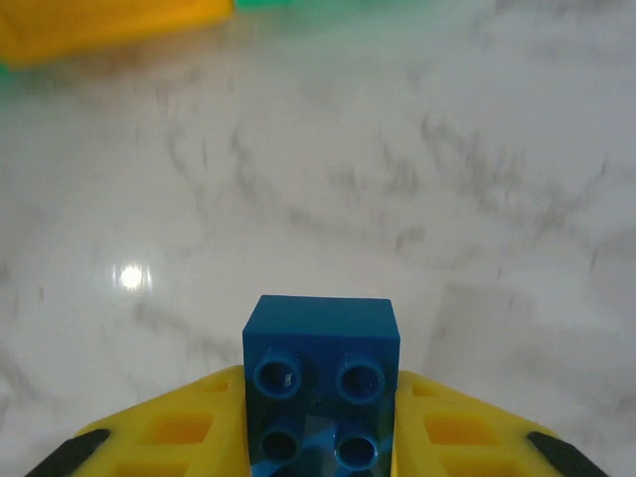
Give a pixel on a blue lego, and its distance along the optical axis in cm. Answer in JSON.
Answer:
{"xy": [321, 383], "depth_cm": 8.0}

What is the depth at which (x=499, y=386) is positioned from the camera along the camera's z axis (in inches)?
7.52

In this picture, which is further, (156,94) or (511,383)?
(156,94)

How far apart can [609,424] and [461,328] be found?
0.268 ft

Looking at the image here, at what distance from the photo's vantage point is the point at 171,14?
18.6cm

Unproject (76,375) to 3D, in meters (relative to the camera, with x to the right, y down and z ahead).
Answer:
(-0.129, 0.071, 0.207)

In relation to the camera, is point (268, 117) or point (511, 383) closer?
point (511, 383)

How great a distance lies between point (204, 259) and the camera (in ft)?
0.682

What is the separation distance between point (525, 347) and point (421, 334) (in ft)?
0.166

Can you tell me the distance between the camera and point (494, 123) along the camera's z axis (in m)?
0.203

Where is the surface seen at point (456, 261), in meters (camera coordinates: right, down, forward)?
(0.070, 0.010, 0.198)

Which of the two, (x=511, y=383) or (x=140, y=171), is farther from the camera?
(x=140, y=171)

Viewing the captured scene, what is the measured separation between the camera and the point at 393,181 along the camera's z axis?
8.04 inches

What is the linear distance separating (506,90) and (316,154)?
0.105 meters

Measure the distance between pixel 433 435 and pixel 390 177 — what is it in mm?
152

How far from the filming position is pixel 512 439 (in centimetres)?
6.1

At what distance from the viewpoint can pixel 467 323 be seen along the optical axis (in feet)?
0.639

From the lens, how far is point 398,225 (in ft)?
0.662
